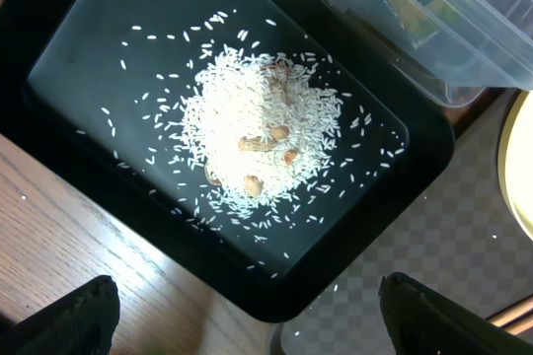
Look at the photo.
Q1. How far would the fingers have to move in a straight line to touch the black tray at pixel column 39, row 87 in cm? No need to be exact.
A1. 23 cm

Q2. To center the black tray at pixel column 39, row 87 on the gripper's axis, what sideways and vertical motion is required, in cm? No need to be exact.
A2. left 15 cm and up 3 cm

